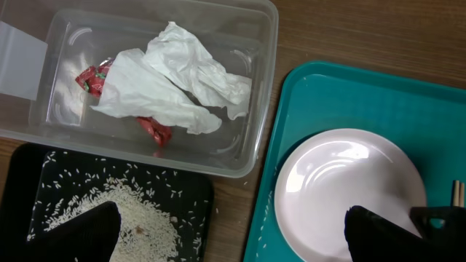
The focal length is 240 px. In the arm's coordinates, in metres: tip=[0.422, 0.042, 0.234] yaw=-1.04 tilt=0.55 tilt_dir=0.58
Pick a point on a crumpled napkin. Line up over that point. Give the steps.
Crumpled napkin: at (174, 89)
Spot straight below the gripper: (236, 179)
Error right in the image ≈ -0.082 m
Error up in the image ≈ 0.106 m
Image right, in the arm's axes = (cos(yaw), sin(yaw)) = (cos(-1.04), sin(-1.04)) = (0.506, -0.862)
Image up, in the arm's axes = (-sin(yaw), cos(yaw)) = (0.862, 0.506)
Move = error right · image right + error up · image up = -0.082 · (0.506, -0.862) + 0.106 · (0.862, 0.506) = (0.050, 0.124) m
Target = tip + move = (0.422, 0.042) + (0.050, 0.124) = (0.472, 0.166) m
Length of the move = √(0.050² + 0.124²) = 0.134 m
Lined up to begin with (within 0.02 m)? 0.134 ≥ 0.02, so no
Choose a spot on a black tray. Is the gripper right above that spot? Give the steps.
Black tray: at (21, 167)
Spot straight below the gripper: (236, 179)
Error right in the image ≈ -0.305 m
Error up in the image ≈ 0.002 m
Image right, in the arm's axes = (cos(yaw), sin(yaw)) = (cos(-1.04), sin(-1.04)) = (0.506, -0.862)
Image up, in the arm's axes = (-sin(yaw), cos(yaw)) = (0.862, 0.506)
Move = error right · image right + error up · image up = -0.305 · (0.506, -0.862) + 0.002 · (0.862, 0.506) = (-0.153, 0.264) m
Target = tip + move = (0.422, 0.042) + (-0.153, 0.264) = (0.269, 0.306) m
Length of the move = √((-0.153)² + 0.264²) = 0.305 m
Lined up (within 0.02 m)? 0.305 ≥ 0.02, so no
